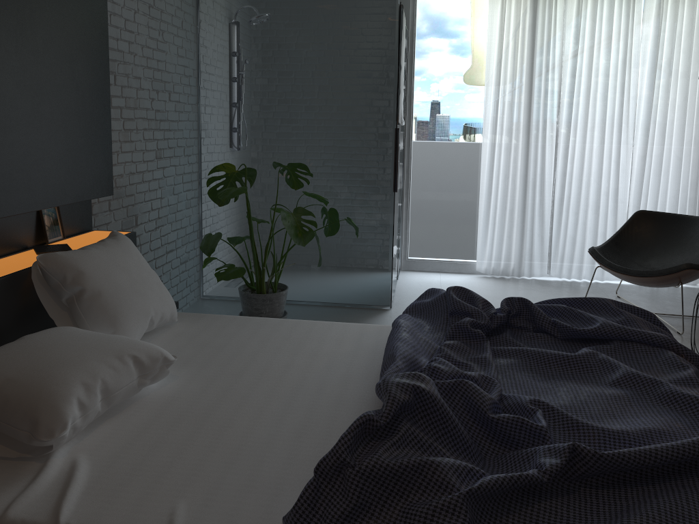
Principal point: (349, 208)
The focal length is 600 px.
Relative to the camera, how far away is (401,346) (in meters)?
1.75

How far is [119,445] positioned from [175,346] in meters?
0.71

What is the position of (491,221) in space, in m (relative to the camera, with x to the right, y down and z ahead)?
(1.23, 0.11, 5.23)

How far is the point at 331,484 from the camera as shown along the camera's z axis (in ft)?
4.13

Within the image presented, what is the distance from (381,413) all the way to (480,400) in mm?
330

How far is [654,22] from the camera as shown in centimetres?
484

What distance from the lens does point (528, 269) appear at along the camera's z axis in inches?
205

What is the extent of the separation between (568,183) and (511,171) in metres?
0.48

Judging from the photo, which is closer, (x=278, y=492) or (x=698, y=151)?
(x=278, y=492)

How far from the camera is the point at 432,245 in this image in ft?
17.8

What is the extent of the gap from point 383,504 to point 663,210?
180 inches

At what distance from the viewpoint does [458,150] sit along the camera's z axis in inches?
208

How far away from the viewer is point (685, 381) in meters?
1.75

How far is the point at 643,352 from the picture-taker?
1924mm

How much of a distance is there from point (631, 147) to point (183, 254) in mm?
3650

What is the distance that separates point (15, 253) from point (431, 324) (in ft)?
5.22

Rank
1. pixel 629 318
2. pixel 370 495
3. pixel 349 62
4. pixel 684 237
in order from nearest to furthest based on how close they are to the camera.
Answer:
pixel 370 495
pixel 629 318
pixel 349 62
pixel 684 237

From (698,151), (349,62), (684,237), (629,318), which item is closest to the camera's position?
(629,318)

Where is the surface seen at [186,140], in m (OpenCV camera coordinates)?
(-1.10, -0.46, 4.08)

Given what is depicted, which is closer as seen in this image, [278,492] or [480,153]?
[278,492]

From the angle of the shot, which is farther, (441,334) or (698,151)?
(698,151)

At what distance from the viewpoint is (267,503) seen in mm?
1338

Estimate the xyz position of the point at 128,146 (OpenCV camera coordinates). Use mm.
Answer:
(-1208, -339, 3298)
